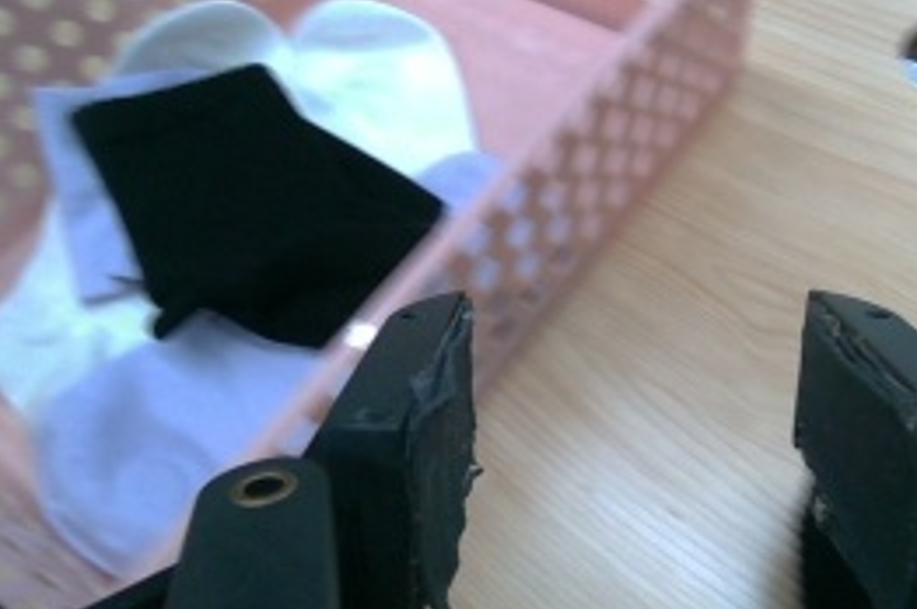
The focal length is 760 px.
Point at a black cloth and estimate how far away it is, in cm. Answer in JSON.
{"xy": [271, 218], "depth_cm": 24.8}
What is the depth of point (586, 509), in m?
0.216
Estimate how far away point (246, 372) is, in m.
0.237
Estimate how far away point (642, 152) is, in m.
0.244
